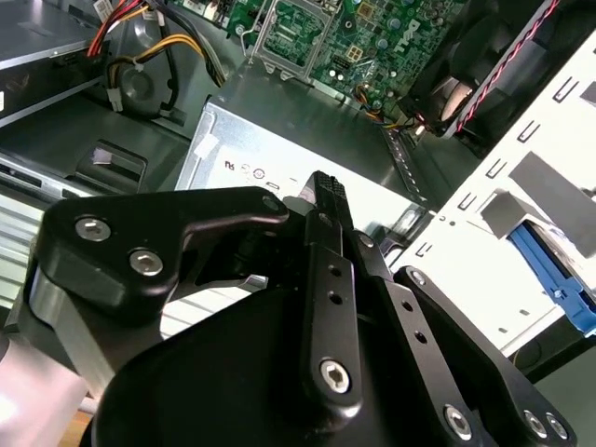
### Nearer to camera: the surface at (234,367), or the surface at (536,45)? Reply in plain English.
The surface at (234,367) is closest.

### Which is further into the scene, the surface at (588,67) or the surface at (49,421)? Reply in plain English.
The surface at (49,421), I'd say.

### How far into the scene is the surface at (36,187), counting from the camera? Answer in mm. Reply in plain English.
213 mm.

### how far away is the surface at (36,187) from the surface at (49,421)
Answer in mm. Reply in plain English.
About 305 mm.

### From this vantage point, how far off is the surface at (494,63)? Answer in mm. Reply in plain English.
Depth: 192 mm.

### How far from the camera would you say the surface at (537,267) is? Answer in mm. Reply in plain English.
Around 320 mm.

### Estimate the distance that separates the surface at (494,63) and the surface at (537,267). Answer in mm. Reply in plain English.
It comes to 208 mm.

